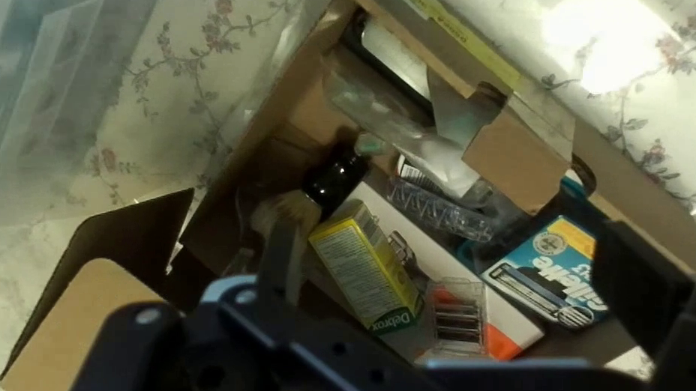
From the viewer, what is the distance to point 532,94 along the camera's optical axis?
35.6 cm

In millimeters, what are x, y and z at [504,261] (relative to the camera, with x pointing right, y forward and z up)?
(105, 371, -44)

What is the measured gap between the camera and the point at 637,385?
0.304 ft

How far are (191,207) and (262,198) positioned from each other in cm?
9.4

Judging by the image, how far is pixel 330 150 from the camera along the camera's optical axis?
0.447 meters

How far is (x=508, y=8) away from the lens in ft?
1.220

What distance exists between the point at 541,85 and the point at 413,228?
0.459 ft

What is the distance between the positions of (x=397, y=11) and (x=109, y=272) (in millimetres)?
208

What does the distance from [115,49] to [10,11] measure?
0.150 metres

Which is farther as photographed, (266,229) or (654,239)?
(266,229)

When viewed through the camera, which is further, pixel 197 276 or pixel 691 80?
pixel 197 276

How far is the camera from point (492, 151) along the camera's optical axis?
304 millimetres

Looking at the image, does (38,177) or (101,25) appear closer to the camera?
(101,25)

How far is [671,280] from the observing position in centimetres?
12.7

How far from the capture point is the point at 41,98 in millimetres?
378

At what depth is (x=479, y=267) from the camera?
38.9 cm

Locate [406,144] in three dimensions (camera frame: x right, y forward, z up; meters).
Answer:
(0.039, 0.366, 0.034)
